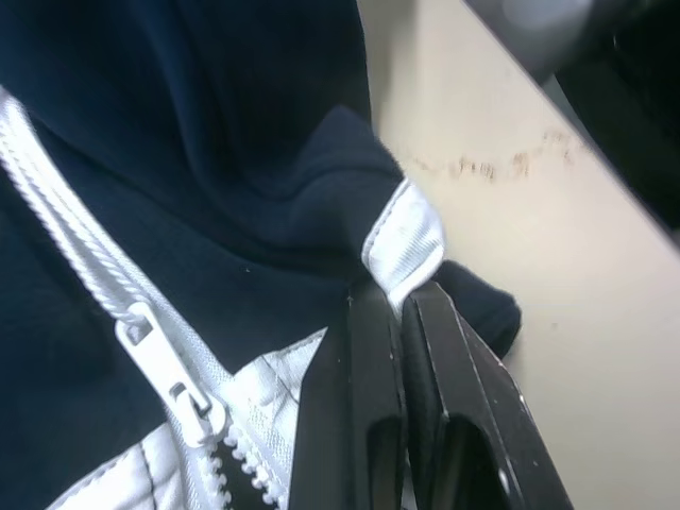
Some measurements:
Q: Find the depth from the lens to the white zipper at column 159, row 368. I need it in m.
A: 0.089
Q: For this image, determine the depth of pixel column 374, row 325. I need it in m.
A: 0.071
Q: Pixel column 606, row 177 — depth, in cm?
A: 14.0
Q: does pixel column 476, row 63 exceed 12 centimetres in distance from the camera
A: yes
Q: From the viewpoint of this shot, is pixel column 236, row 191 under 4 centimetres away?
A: no
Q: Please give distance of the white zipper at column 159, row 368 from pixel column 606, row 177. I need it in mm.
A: 147
